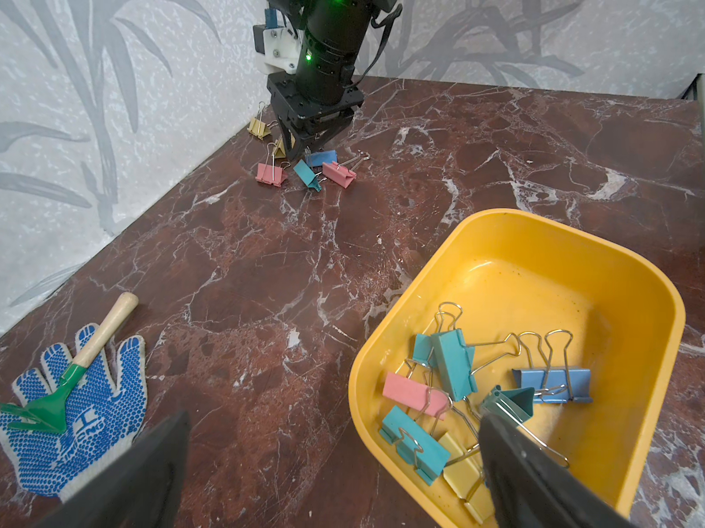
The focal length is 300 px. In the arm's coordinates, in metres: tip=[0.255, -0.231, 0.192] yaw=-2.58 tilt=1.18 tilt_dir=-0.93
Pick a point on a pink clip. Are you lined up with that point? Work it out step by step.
Pink clip: at (402, 389)
Going straight down, the gripper lands at: (372, 489)
Offset right in the picture ≈ 0.032 m
Offset up in the picture ≈ 0.060 m
Picture right, in the arm's axes = (cos(yaw), sin(yaw)) = (cos(-2.58), sin(-2.58)) = (-0.846, -0.533)
Picture up, in the arm's axes = (-sin(yaw), cos(yaw)) = (0.533, -0.846)
Move = offset right × picture right + offset up × picture up = 0.032 × (-0.846, -0.533) + 0.060 × (0.533, -0.846) = (0.005, -0.068) m
Goal = tip + move = (0.255, -0.231) + (0.005, -0.068) = (0.260, -0.299) m
Distance to move = √(0.005² + (-0.068)²) = 0.068 m
Lined up (within 0.02 m)? 0.068 ≥ 0.02, so no
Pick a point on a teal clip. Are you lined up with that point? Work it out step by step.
Teal clip: at (419, 449)
Going straight down, the gripper lands at: (372, 489)
Offset right in the picture ≈ 0.038 m
Offset up in the picture ≈ 0.020 m
Picture right, in the arm's axes = (cos(yaw), sin(yaw)) = (cos(-2.58), sin(-2.58)) = (-0.846, -0.533)
Picture up, in the arm's axes = (-sin(yaw), cos(yaw)) = (0.533, -0.846)
Move = offset right × picture right + offset up × picture up = 0.038 × (-0.846, -0.533) + 0.020 × (0.533, -0.846) = (-0.021, -0.037) m
Goal = tip + move = (0.255, -0.231) + (-0.021, -0.037) = (0.234, -0.268) m
Distance to move = √((-0.021)² + (-0.037)²) = 0.043 m
Lined up (within 0.02 m)? 0.043 ≥ 0.02, so no
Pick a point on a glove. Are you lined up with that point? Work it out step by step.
Glove: at (58, 463)
Going straight down, the gripper lands at: (372, 489)
Offset right in the picture ≈ -0.294 m
Offset up in the picture ≈ 0.021 m
Picture right, in the arm's axes = (cos(yaw), sin(yaw)) = (cos(-2.58), sin(-2.58)) = (-0.846, -0.533)
Picture up, in the arm's axes = (-sin(yaw), cos(yaw)) = (0.533, -0.846)
Move = offset right × picture right + offset up × picture up = -0.294 × (-0.846, -0.533) + 0.021 × (0.533, -0.846) = (0.260, 0.139) m
Goal = tip + move = (0.255, -0.231) + (0.260, 0.139) = (0.515, -0.092) m
Distance to move = √(0.260² + 0.139²) = 0.295 m
Lined up (within 0.02 m)? 0.295 ≥ 0.02, so no
